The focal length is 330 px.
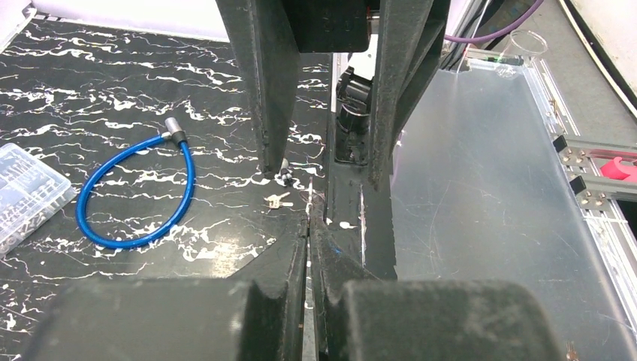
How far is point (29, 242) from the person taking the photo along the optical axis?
48.5 centimetres

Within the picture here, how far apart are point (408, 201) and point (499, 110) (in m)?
0.376

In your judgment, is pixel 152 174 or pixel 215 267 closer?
pixel 215 267

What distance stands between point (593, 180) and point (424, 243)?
1.343 feet

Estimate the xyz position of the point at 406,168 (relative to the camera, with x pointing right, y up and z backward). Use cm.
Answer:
(18.6, 3.1, -64.1)

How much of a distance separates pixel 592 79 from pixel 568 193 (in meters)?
2.232

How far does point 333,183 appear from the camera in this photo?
60.3 cm

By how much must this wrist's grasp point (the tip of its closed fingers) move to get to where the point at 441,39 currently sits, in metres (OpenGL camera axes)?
(0.063, 0.085, -0.001)

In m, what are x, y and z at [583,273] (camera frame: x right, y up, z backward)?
(0.476, -0.157, -0.564)

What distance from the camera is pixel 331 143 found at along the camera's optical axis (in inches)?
25.44

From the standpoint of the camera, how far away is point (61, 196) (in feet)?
1.659

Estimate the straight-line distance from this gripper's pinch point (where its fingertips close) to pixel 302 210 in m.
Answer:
0.417

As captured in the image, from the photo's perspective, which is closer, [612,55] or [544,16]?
[612,55]

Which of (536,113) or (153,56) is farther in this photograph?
(536,113)

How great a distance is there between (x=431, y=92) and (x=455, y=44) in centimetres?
13.7

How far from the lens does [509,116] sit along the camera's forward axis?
2.490ft

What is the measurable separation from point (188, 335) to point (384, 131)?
0.108 metres

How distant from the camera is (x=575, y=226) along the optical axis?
2.022ft

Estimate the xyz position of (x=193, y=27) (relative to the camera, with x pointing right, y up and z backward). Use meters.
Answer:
(-0.298, 0.391, -0.807)

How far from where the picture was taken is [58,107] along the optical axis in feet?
2.045

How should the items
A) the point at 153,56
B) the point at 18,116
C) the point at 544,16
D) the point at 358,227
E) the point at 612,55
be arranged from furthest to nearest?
the point at 544,16
the point at 612,55
the point at 153,56
the point at 18,116
the point at 358,227

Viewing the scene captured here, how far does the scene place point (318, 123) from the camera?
0.674m

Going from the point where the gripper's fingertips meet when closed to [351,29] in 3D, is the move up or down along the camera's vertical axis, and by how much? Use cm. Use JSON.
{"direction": "up", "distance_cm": 9.5}

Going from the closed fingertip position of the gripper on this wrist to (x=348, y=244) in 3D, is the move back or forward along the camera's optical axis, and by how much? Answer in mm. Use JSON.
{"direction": "forward", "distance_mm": 393}

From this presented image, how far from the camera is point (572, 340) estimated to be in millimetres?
498

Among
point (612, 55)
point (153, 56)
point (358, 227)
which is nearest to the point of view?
point (358, 227)

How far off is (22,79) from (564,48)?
122.97 inches
